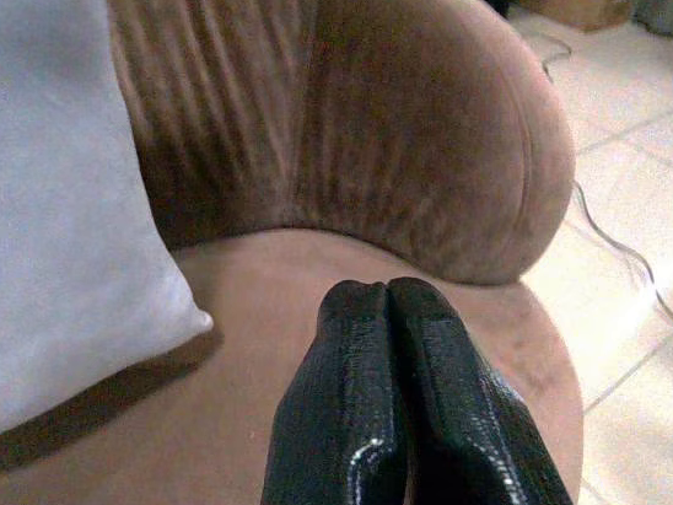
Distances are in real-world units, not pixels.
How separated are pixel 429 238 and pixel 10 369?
0.432m

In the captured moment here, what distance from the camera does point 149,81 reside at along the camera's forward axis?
0.517 meters

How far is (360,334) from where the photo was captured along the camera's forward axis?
7.0 centimetres

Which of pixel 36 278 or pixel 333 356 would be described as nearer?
pixel 333 356

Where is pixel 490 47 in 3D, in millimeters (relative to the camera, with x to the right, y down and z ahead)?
(160, -213, 514)

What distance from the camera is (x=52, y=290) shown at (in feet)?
1.018

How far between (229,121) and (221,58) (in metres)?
0.066

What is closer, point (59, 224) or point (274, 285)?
point (59, 224)

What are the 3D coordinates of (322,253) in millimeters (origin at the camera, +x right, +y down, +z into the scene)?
(-18, 2, 632)

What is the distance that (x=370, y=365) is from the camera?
6.5 centimetres

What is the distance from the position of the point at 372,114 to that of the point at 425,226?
0.143 metres

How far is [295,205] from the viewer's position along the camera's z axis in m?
0.646

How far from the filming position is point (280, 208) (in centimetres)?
64.2

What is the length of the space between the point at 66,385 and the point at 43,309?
2.93 inches

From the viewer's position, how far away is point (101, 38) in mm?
296

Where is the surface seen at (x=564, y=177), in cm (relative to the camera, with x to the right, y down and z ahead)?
(24.4, -8.0, 53.1)

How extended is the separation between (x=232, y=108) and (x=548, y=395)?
0.457 metres

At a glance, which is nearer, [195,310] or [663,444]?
[195,310]

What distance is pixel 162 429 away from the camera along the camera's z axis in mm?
431

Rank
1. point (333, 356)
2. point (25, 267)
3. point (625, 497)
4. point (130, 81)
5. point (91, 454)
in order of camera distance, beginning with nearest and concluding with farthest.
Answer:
point (333, 356) < point (25, 267) < point (91, 454) < point (130, 81) < point (625, 497)

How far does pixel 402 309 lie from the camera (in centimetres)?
8.0

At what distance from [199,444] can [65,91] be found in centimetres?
29.2

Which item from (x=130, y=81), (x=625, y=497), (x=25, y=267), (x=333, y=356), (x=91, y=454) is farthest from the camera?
(x=625, y=497)
